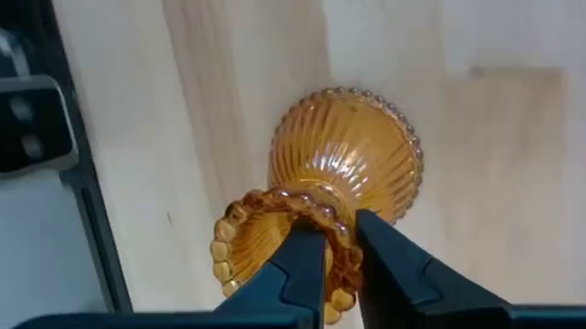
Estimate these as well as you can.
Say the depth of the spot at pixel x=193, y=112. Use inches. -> Around 7.6 inches.
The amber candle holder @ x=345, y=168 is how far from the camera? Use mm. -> Around 128 millimetres.
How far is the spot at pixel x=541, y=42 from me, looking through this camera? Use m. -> Around 0.141 metres.
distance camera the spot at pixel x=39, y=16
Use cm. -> Around 20.6 centimetres.
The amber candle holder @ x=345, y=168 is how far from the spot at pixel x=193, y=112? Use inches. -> Around 3.8 inches.
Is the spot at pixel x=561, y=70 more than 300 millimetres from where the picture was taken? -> No.
